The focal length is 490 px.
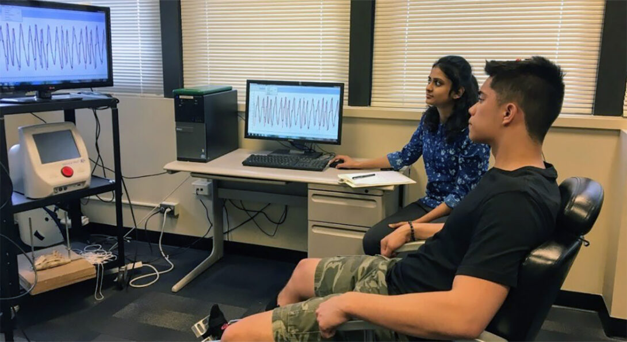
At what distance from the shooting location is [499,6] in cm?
254

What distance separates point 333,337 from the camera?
1.35 meters

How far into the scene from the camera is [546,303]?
121cm

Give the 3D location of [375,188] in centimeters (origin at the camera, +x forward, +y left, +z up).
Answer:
(228, -29, -8)

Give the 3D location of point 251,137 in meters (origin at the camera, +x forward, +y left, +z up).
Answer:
(2.88, 0.37, 0.20)

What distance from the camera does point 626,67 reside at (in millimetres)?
2359

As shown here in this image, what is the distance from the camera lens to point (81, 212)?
3211mm

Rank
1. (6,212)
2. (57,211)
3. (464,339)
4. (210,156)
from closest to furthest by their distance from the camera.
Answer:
(464,339)
(6,212)
(210,156)
(57,211)

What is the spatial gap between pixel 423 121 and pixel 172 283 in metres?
1.67

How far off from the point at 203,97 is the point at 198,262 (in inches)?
43.3

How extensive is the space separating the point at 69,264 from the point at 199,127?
1003mm

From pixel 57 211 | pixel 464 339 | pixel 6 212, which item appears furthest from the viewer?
pixel 57 211

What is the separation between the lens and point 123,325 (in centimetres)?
239

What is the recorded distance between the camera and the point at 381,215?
7.61ft

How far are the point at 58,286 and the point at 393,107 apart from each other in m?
2.02

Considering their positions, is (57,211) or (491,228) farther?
(57,211)

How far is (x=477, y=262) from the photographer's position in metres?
1.16

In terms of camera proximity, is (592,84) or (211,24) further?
(211,24)

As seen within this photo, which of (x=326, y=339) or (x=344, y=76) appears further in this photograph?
(x=344, y=76)

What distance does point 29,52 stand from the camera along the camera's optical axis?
2.31 metres

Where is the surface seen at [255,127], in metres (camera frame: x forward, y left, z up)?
(2.85, 0.34, 0.25)

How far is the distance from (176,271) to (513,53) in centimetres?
229

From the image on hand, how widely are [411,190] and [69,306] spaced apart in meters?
1.95
